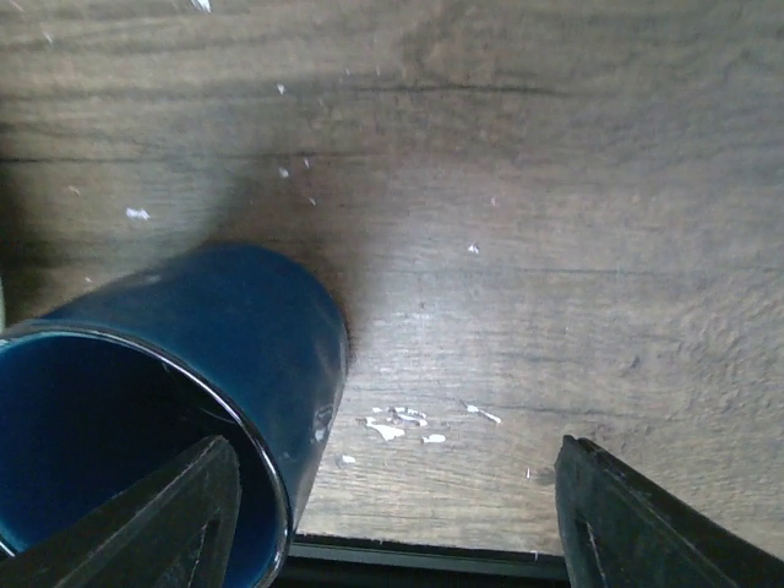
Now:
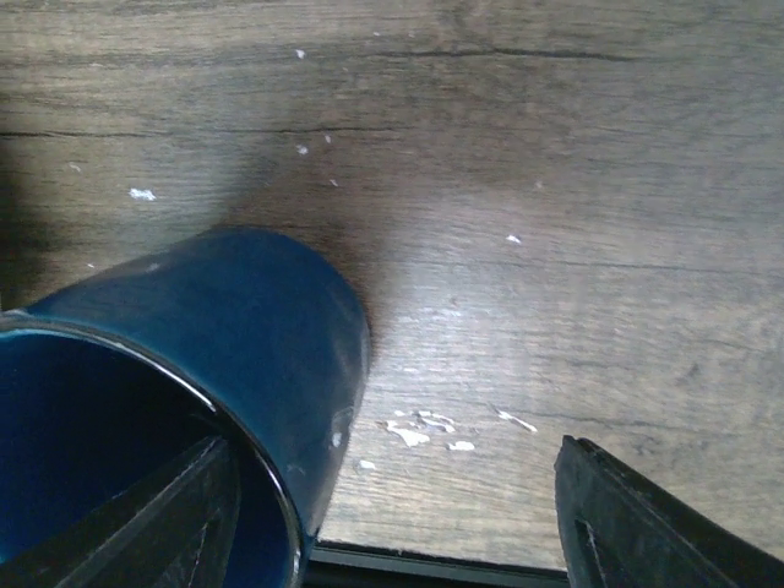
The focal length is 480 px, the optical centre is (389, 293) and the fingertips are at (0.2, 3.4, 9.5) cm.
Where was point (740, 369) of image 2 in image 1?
[675, 360]
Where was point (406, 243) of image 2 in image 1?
[378, 254]
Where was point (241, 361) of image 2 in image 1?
[235, 357]
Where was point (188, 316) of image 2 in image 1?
[189, 319]
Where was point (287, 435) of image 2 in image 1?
[278, 426]
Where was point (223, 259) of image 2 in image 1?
[216, 270]
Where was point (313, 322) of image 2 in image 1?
[297, 326]
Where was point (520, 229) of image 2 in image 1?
[478, 240]
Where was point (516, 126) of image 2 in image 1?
[471, 151]
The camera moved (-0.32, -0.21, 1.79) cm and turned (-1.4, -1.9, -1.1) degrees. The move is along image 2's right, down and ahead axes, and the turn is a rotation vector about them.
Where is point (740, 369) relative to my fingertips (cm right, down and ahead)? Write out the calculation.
Match in image 1: (675, 360)
Lens distortion: small
Without the rotation = (675, 360) rotated by (1.4, 1.9, 1.1) degrees = (695, 355)
Parallax in x = 695 - 740 = -45 px
Pixels from centre = 695 - 389 = 306 px
Depth = (focal length * move right - pixels from centre * move ahead) / parallax = (480 * (-0.32) - 306 * 1.79) / (-45) = (-153.6 - 547.74) / (-45) = -701.34 / (-45) = 15.6 cm
Right of the camera ~ 11.6 cm
Down from the camera ~ 2.5 cm
Offset = (right, down, depth) - fingertips = (11.6, 2.5, 15.6) - (0.2, 3.4, 9.5) = (11.4, -0.9, 6.1) cm
Is that point where the fingertips would close? no
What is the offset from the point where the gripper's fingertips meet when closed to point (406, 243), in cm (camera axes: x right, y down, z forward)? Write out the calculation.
Match in image 1: (378, 254)
Lens distortion: small
Without the rotation = (378, 254) rotated by (1.4, 1.9, 1.1) degrees = (395, 242)
Parallax in x = 395 - 406 = -11 px
Pixels from centre = 395 - 389 = 6 px
Depth = (focal length * move right - pixels from centre * move ahead) / parallax = (480 * (-0.32) - 6 * 1.79) / (-11) = (-153.6 - 10.74) / (-11) = -164.34 / (-11) = 14.9 cm
Right of the camera = (x - centre x) * depth / focal length = (406 - 389) * 14.9 / 480 = 0.5 cm
Down from the camera = (y - centre y) * depth / focal length = (243 - 293) * 14.9 / 480 = -1.6 cm
Offset = (right, down, depth) - fingertips = (0.5, -1.6, 14.9) - (0.2, 3.4, 9.5) = (0.3, -5.0, 5.4) cm
Is that point where the fingertips would close? no
